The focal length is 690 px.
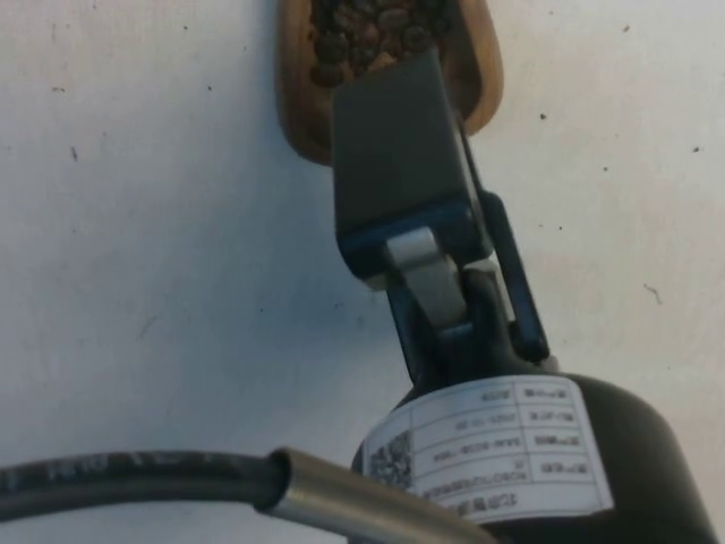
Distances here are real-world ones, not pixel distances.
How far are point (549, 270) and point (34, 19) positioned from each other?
0.22 meters

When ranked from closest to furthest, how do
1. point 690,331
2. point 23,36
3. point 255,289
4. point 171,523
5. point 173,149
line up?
point 23,36 → point 173,149 → point 255,289 → point 690,331 → point 171,523

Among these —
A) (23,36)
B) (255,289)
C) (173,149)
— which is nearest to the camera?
(23,36)

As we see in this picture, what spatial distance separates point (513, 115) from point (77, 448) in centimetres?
25.9

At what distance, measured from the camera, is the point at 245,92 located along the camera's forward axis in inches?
9.68

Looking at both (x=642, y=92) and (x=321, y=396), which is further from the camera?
(x=321, y=396)

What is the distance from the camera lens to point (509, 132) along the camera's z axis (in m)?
0.27

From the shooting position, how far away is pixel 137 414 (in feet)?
1.10

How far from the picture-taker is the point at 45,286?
0.938 feet

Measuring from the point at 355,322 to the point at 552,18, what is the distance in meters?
0.15

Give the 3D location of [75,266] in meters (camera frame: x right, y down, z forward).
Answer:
(-0.118, -0.007, 0.282)

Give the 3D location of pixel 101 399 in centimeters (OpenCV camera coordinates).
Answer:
(-12.4, 5.4, 32.6)

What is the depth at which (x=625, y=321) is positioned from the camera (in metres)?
0.33

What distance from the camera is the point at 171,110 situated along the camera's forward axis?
24.7 cm

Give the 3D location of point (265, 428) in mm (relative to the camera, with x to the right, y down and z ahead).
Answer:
(-50, 73, 350)

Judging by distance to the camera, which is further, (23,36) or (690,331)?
(690,331)

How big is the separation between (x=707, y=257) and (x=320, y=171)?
0.591ft

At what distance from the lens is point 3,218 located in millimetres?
266

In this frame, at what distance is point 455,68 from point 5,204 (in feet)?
0.57

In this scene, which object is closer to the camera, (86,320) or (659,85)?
(659,85)

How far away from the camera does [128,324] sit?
11.89 inches

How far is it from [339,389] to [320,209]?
4.05 inches

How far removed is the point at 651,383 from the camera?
35.9 cm
